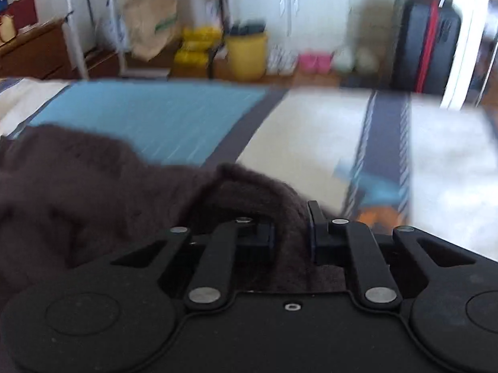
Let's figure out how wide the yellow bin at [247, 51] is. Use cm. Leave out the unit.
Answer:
19.6
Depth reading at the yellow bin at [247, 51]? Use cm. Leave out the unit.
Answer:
141.9
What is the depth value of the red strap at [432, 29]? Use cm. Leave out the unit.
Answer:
86.4
